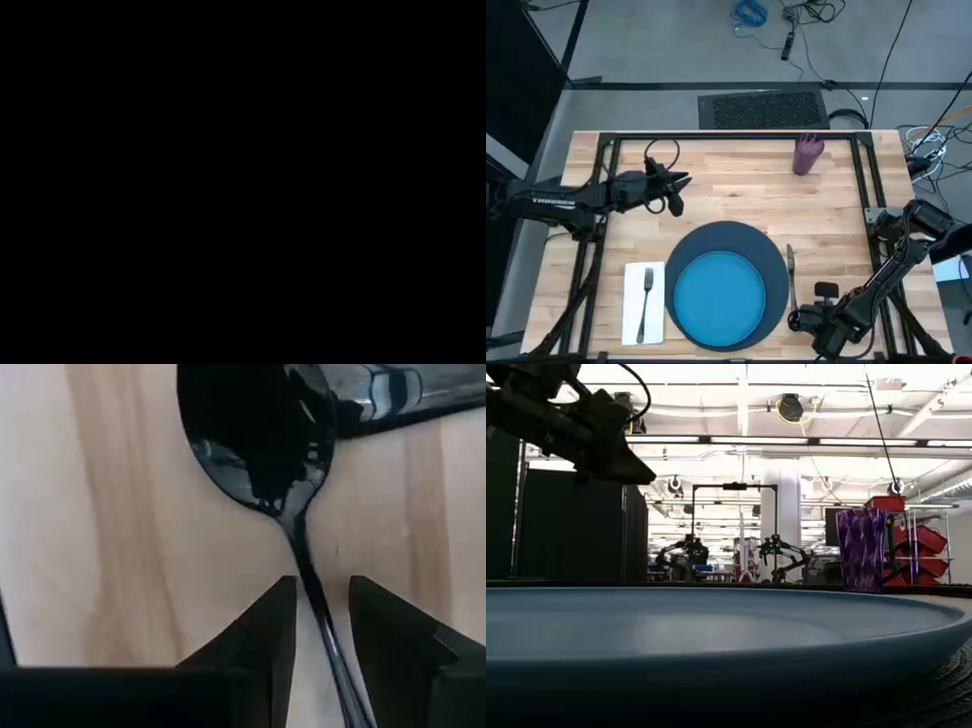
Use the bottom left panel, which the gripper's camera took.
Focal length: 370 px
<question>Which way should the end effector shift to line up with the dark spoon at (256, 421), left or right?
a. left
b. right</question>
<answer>a</answer>
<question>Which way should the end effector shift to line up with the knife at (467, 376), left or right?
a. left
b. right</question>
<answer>b</answer>
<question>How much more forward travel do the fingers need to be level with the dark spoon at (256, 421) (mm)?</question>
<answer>8 mm</answer>
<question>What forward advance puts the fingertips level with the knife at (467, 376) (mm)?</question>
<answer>12 mm</answer>
